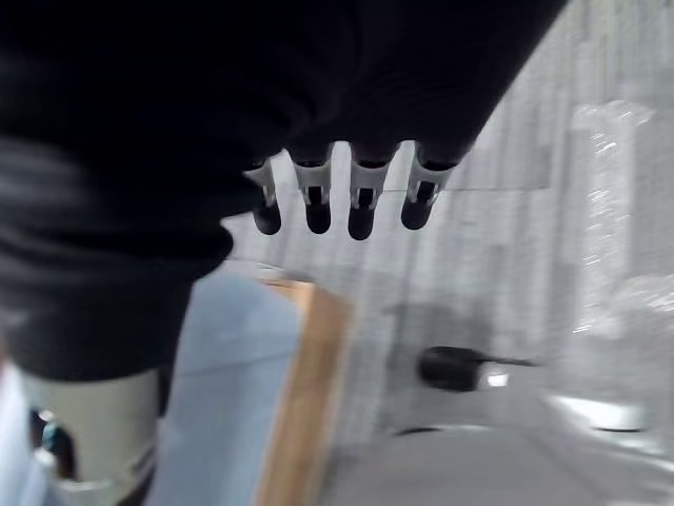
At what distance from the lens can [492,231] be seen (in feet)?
1.916

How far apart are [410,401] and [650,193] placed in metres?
0.490

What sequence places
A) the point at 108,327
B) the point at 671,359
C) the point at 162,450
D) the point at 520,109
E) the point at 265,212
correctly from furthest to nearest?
the point at 520,109 > the point at 671,359 > the point at 162,450 > the point at 265,212 > the point at 108,327

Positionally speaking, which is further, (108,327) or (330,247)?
(330,247)

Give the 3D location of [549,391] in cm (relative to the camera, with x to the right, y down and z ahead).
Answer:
(34.4, 18.2, 50.3)

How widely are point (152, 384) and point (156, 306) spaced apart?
35 mm

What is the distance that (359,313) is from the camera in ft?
2.231

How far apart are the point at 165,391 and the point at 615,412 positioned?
1.956ft

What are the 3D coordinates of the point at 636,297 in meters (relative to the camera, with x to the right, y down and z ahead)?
(0.448, 0.038, 0.469)

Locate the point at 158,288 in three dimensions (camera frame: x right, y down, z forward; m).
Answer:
(-0.046, 0.005, 0.093)

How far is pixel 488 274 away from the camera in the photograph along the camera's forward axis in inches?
22.74

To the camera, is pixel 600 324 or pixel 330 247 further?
pixel 330 247

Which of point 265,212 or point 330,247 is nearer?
point 265,212

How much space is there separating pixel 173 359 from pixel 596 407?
23.30 inches

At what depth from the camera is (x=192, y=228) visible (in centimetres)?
8.5

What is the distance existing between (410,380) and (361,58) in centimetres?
62.3

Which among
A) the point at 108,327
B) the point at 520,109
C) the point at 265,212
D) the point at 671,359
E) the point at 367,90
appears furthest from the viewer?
the point at 520,109

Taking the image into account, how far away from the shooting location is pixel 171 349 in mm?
112

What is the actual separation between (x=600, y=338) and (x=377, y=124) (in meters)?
0.574

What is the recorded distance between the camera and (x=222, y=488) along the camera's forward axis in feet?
1.023

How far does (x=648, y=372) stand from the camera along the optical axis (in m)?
0.450

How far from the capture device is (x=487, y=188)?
1.962 feet

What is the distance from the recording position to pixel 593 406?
0.474 metres
